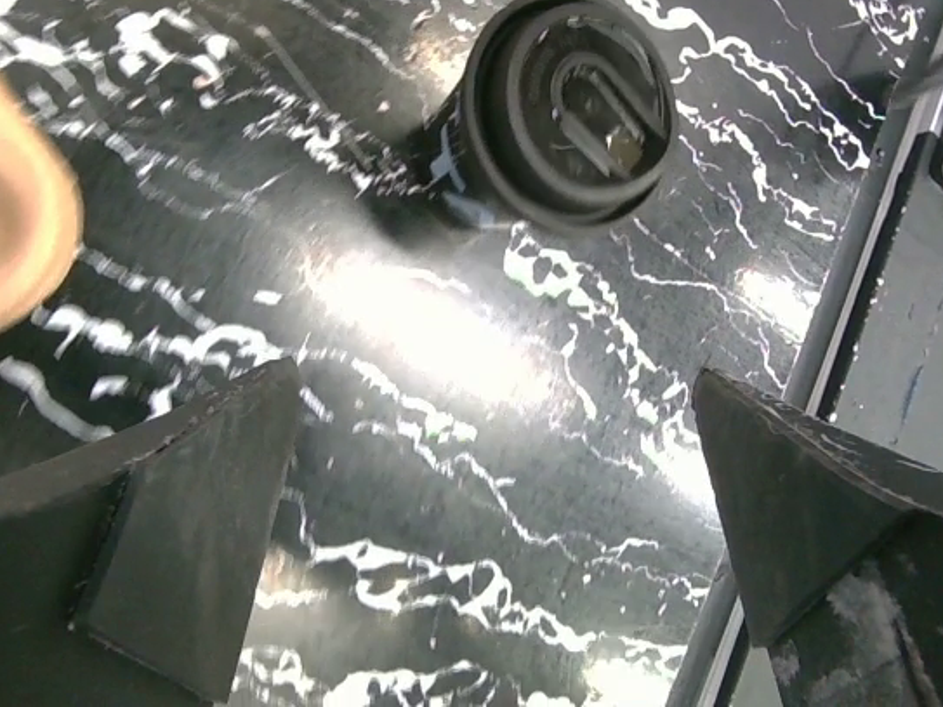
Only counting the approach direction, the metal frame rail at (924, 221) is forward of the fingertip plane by 11 inches.
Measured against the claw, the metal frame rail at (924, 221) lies right.
